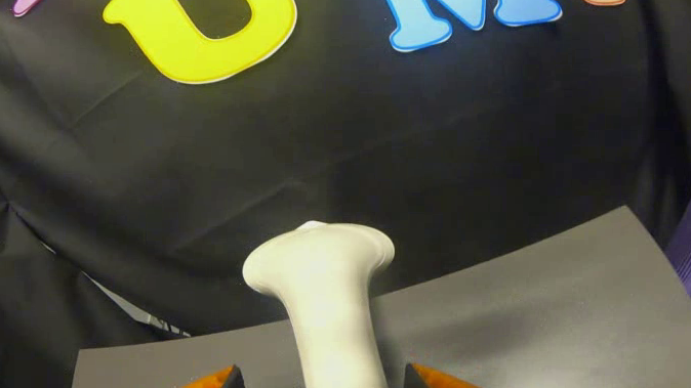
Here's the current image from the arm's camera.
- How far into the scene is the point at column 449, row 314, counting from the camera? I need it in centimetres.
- 18.2 centimetres.
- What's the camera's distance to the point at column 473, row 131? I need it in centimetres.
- 60.9 centimetres.
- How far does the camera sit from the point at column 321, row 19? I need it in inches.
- 19.1 inches.
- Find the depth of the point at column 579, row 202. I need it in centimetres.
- 70.7 centimetres.
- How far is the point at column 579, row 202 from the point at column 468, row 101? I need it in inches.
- 17.4 inches.
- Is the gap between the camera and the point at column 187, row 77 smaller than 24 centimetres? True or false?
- False.
